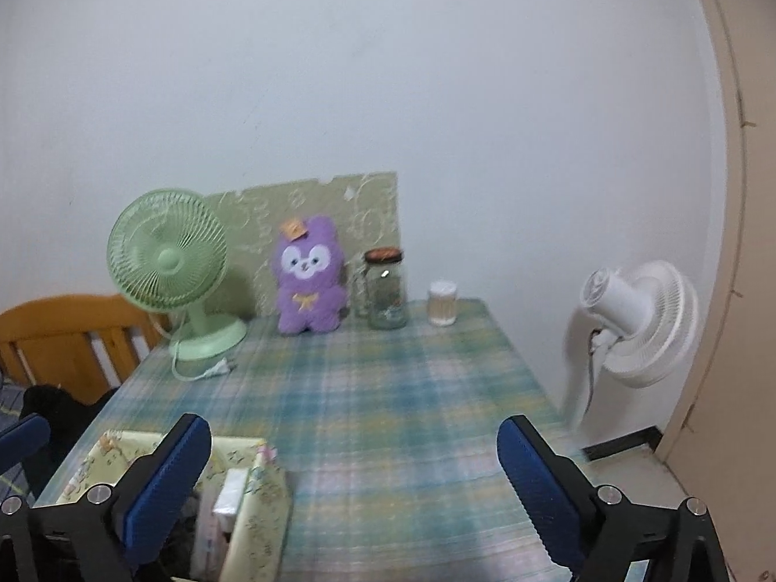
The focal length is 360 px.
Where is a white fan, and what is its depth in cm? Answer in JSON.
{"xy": [645, 309], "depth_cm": 56.1}
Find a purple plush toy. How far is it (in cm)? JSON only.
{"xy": [309, 262], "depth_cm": 65.8}
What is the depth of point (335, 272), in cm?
67.7
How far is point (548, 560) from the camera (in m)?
0.23
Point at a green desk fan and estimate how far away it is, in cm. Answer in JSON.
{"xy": [167, 246], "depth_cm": 50.9}
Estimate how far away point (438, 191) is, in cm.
67.7
